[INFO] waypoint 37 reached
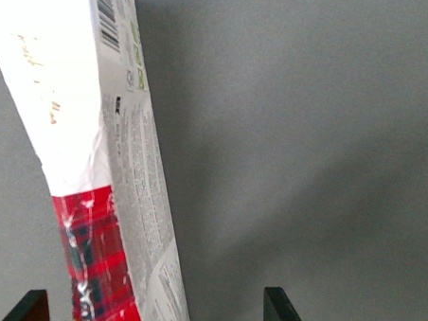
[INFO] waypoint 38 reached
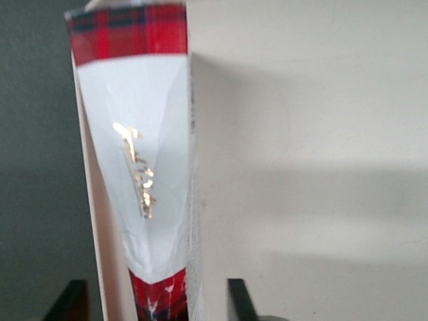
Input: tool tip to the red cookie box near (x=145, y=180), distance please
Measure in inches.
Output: 2.5 in
